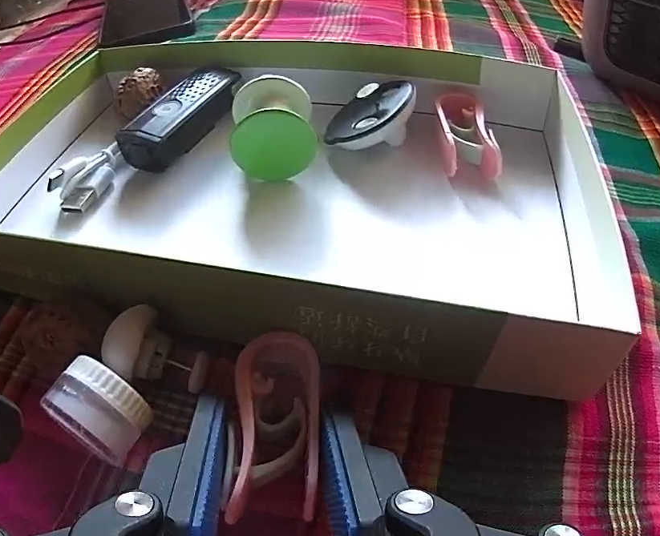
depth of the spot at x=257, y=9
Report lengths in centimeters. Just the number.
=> 35.3
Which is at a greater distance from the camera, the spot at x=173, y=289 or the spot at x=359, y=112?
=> spot at x=359, y=112
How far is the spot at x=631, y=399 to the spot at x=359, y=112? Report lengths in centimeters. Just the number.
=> 15.3
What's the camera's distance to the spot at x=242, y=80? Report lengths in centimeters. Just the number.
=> 23.5
